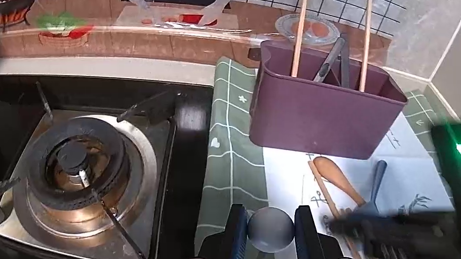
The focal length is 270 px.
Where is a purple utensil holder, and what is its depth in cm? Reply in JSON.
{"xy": [301, 114], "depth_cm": 31.2}
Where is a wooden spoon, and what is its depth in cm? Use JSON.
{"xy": [325, 167], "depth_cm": 34.2}
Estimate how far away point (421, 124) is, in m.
0.474
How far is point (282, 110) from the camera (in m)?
0.307
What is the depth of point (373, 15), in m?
0.427
